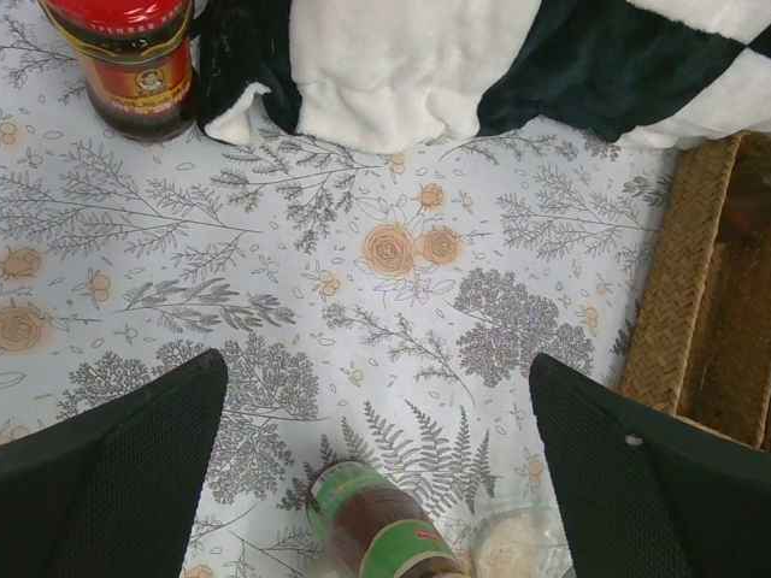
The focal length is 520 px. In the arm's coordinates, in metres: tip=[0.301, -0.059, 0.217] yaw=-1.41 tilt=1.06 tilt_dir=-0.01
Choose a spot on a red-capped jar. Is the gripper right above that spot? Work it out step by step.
Red-capped jar: pixel (127, 36)
Spot straight below the gripper: (289, 369)
Gap right in the image: about -0.091 m
Gap up in the image: about 0.140 m
Image right, in the arm's axes = (cos(yaw), sin(yaw)) = (cos(-1.41), sin(-1.41)) = (0.160, -0.987)
Image up, in the arm's axes = (-sin(yaw), cos(yaw)) = (0.987, 0.160)
Move = gap right * image right + gap up * image up = -0.091 * (0.160, -0.987) + 0.140 * (0.987, 0.160) = (0.124, 0.112) m
Goal = tip + move = (0.301, -0.059) + (0.124, 0.112) = (0.425, 0.053) m
Distance to move = sqrt(0.124^2 + 0.112^2) = 0.167 m
Lined up (within 0.02 m)? 0.167 >= 0.02, so no
